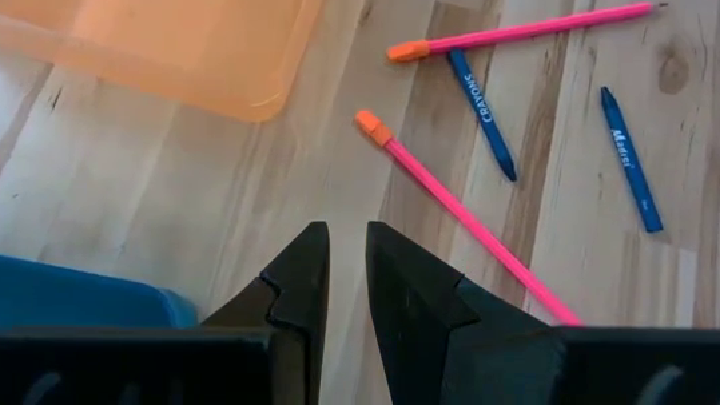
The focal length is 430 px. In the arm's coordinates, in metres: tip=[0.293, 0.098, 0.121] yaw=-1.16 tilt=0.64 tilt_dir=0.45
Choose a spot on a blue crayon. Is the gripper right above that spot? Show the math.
Blue crayon: pixel (629, 163)
Going straight down, the gripper lands at: (341, 272)
Gap right in the picture: about 0.166 m
Gap up in the picture: about 0.060 m
Picture right, in the arm's axes = (cos(yaw), sin(yaw)) = (cos(-1.16), sin(-1.16)) = (0.399, -0.917)
Picture up, in the arm's axes = (-sin(yaw), cos(yaw)) = (0.917, 0.399)
Move = gap right * picture right + gap up * picture up = 0.166 * (0.399, -0.917) + 0.060 * (0.917, 0.399) = (0.121, -0.128) m
Goal = tip + move = (0.293, 0.098) + (0.121, -0.128) = (0.414, -0.030) m
Length of the move = sqrt(0.121^2 + (-0.128)^2) = 0.176 m
Lined up (within 0.02 m)? 0.176 >= 0.02, so no
